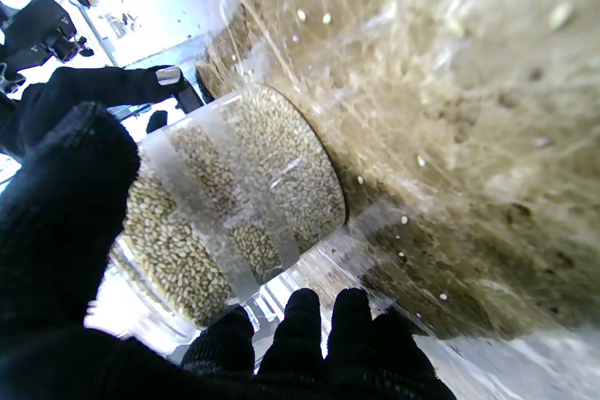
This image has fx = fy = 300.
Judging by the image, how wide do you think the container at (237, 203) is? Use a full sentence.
A grasp on the container at (237, 203) requires a jaw opening of about 3.2 in.
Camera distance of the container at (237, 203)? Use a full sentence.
The container at (237, 203) lies at roughly 4.1 in from the camera.
